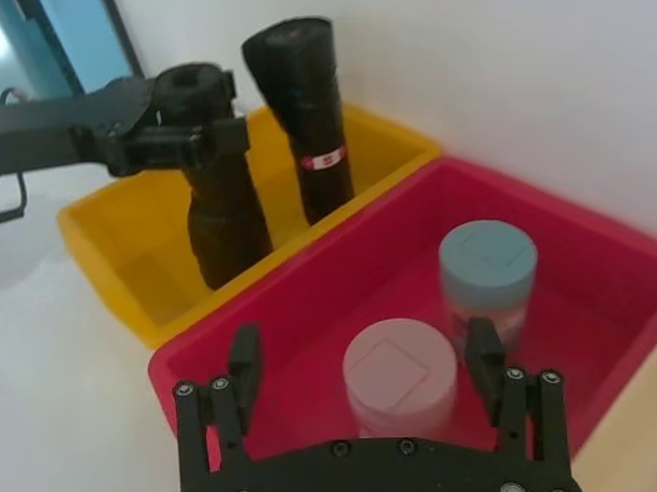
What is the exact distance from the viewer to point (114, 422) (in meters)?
0.316

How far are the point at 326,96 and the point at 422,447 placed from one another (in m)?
0.254

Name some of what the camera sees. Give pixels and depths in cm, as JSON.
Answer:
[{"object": "blue-lidded jar", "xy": [489, 266], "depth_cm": 24.7}, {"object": "pink-lidded jar", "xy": [399, 370], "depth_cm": 21.3}]

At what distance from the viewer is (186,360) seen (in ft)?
0.862

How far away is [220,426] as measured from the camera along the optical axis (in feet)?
0.454

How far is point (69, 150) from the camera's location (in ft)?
0.897

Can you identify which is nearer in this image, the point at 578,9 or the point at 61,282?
the point at 578,9

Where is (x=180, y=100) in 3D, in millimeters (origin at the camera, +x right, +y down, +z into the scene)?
(-80, -79, 263)

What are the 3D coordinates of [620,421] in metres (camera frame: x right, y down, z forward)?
(0.117, 0.070, 0.195)

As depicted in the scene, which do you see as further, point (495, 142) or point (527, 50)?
point (495, 142)

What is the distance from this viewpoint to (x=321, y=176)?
363 mm

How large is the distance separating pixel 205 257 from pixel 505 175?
0.703ft

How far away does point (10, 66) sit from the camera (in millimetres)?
1606

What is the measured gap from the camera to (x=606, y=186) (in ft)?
0.909

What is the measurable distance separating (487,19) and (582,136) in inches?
3.39

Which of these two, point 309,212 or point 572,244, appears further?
point 309,212

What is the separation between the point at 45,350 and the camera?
1.207 ft

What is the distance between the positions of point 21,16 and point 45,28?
0.070 meters
